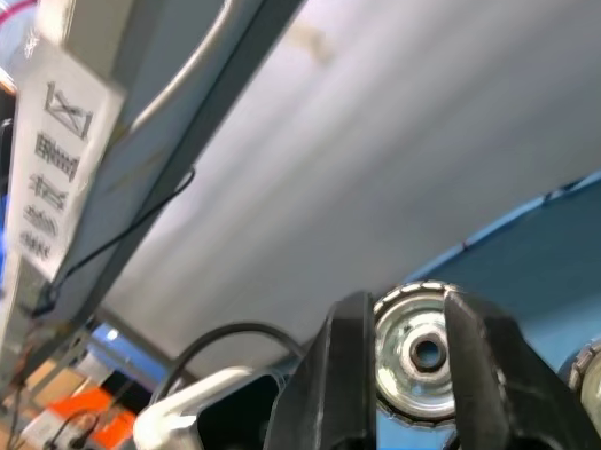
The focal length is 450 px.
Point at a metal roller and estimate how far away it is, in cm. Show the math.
Pixel: (412, 353)
Endpoints: (413, 424), (414, 283)
Apparent size = √((414 − 413)² + (424 − 283)²) = 141 px
True size ≈ 3.4 cm
Distance = focal length × true size / apparent size = 450 × 3.4 / 141 = 10.9 cm
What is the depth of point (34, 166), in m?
0.262
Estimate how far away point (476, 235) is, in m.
0.723
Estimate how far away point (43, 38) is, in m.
0.198
